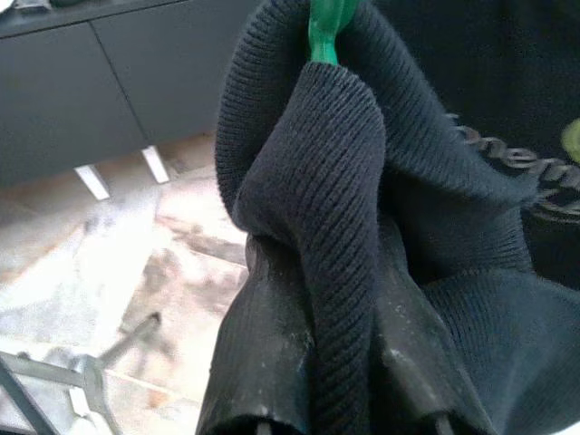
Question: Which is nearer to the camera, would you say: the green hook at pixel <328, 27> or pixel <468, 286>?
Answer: green hook at pixel <328, 27>

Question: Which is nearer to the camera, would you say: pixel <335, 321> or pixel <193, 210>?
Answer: pixel <335, 321>

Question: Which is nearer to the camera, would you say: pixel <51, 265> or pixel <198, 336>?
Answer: pixel <198, 336>

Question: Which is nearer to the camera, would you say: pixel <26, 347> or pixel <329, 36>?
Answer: pixel <329, 36>

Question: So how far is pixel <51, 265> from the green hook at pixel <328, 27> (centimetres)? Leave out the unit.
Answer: 112.2

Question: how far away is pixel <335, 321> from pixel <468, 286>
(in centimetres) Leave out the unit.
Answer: 5.6

